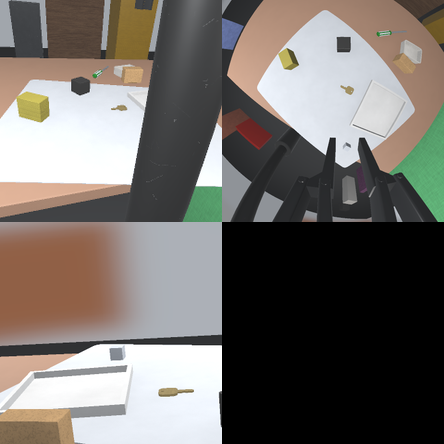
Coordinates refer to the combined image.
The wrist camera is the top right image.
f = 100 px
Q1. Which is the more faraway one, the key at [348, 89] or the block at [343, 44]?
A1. key

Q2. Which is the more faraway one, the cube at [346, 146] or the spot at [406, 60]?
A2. cube at [346, 146]

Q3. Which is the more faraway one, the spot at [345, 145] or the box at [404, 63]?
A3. spot at [345, 145]

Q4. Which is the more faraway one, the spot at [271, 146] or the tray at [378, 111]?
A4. spot at [271, 146]

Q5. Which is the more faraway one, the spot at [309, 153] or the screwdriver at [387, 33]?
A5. spot at [309, 153]

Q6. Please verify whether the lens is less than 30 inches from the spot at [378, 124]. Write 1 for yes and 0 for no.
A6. 1

